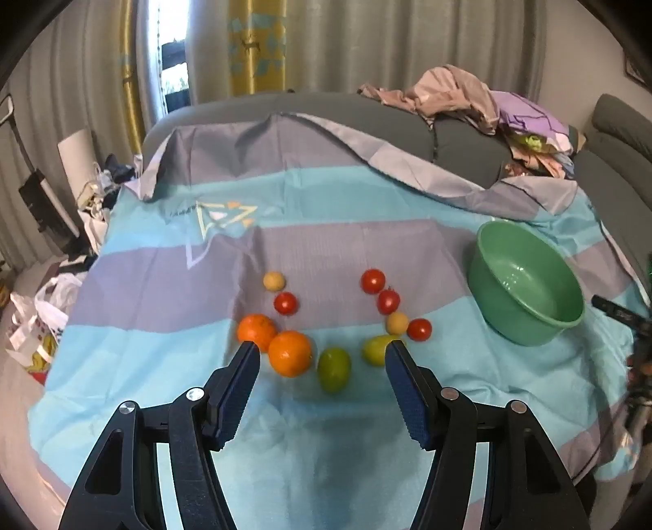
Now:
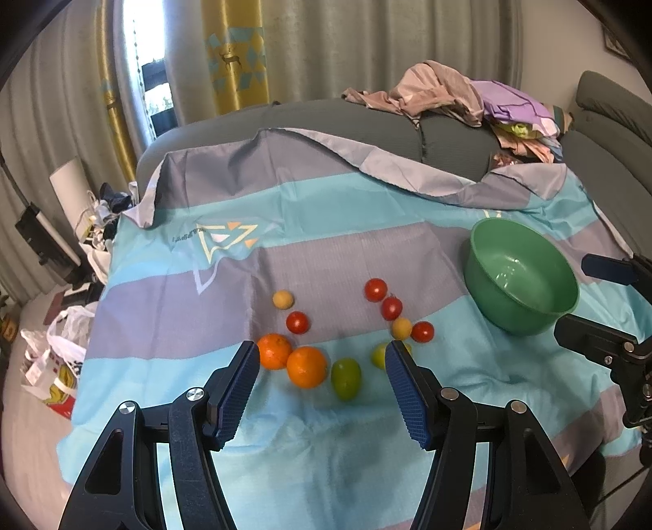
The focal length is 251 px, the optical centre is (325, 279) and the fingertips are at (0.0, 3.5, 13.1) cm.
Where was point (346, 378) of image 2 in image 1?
[334, 369]
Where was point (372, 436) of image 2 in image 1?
[357, 433]
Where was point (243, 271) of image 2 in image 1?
[236, 249]
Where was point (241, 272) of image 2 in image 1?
[233, 249]
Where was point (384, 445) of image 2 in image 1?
[366, 445]
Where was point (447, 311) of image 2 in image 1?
[447, 311]
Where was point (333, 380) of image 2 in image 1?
[320, 370]
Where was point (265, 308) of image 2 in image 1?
[254, 287]
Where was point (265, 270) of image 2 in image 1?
[259, 249]
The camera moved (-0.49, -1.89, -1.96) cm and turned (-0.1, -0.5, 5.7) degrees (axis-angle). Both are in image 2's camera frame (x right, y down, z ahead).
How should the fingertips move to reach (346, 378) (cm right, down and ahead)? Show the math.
Match in image 1: (334, 369)
Lens distortion: too large to triangulate
Depth by eye ≈ 23.8 cm
Right of the camera ≈ 2.1 cm
Down from the camera ≈ 9.9 cm
From the fingertips = (right, down, depth) - fingertips = (2.1, 9.9, 23.8) - (0.0, 3.5, 13.1) = (2.1, 6.4, 10.7) cm
Between the fingers? no
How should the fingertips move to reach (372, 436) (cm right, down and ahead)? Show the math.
Match in image 1: (357, 433)
Lens distortion: too large to triangulate
Depth by eye ≈ 20.3 cm
Right of the camera ≈ 4.5 cm
Down from the camera ≈ 14.9 cm
From the fingertips = (right, down, depth) - fingertips = (4.5, 14.9, 20.3) - (0.0, 3.5, 13.1) = (4.5, 11.4, 7.2) cm
Between the fingers? no
